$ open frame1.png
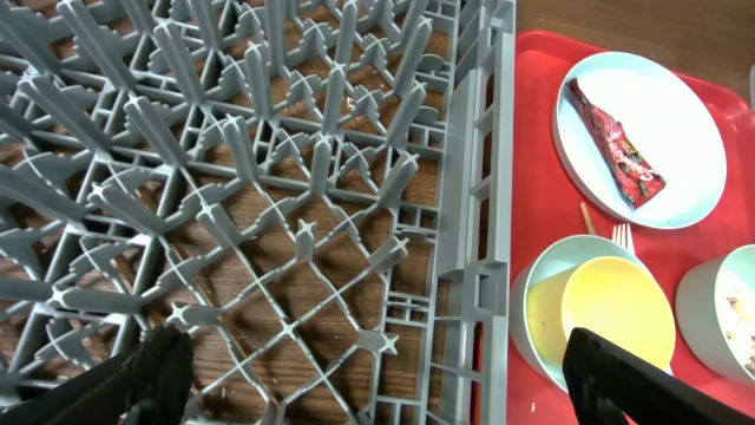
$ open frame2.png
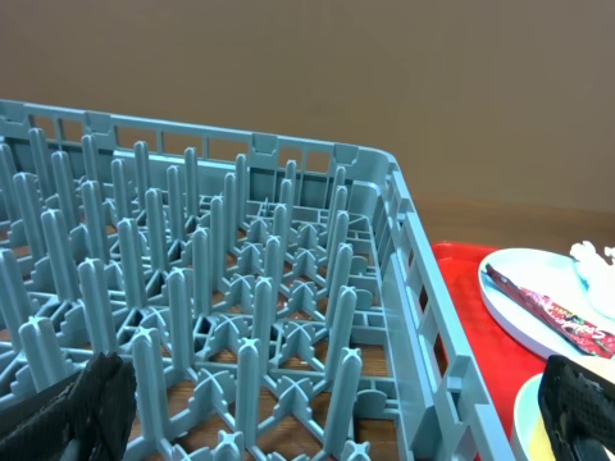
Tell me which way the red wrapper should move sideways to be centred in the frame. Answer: Left
